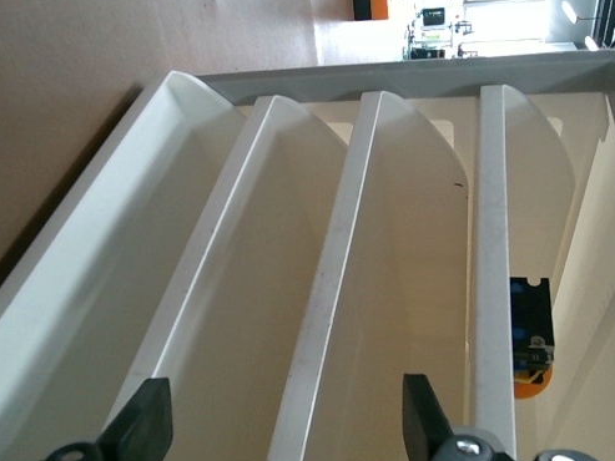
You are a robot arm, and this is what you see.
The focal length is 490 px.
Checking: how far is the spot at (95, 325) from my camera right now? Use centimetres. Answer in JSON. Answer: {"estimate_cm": 24.8}
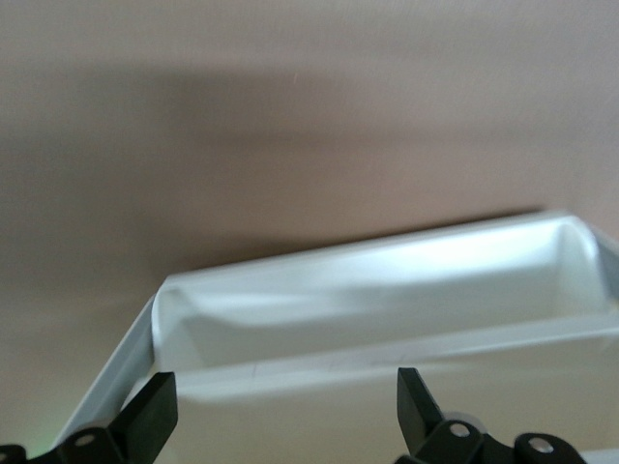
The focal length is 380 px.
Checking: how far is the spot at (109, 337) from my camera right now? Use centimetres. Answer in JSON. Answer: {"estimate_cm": 28.4}
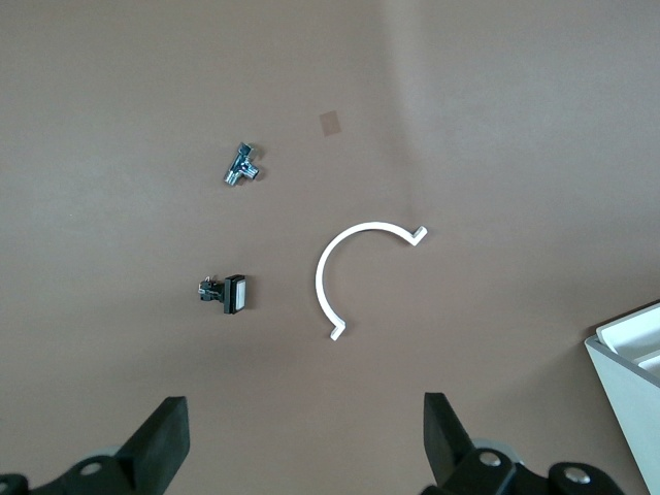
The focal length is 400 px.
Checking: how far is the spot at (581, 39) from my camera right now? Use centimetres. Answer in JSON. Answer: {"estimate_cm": 50.9}
